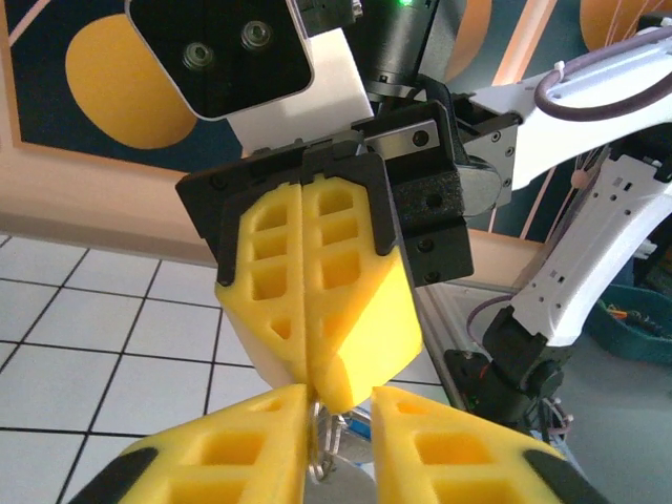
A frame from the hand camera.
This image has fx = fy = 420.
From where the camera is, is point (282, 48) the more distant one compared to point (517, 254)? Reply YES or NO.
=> NO.
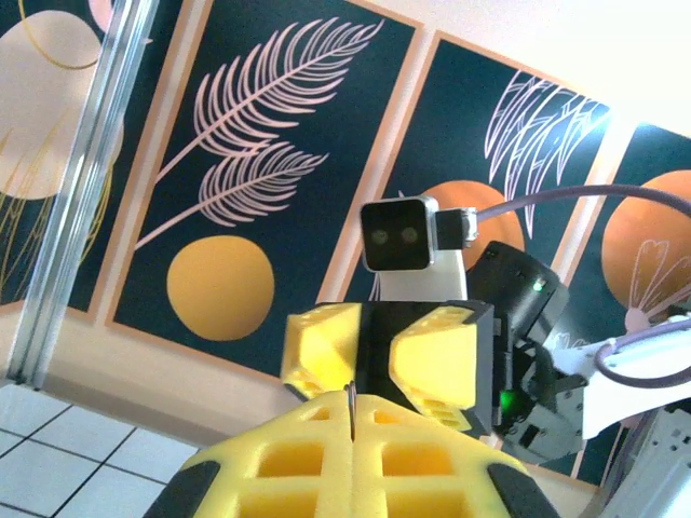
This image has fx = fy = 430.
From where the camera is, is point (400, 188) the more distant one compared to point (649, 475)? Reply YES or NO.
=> YES.
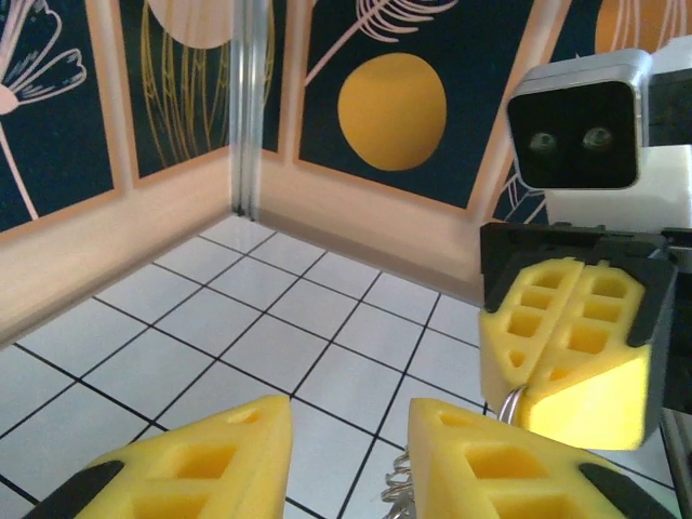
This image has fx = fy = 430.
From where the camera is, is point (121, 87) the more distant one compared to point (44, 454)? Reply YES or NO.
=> YES.
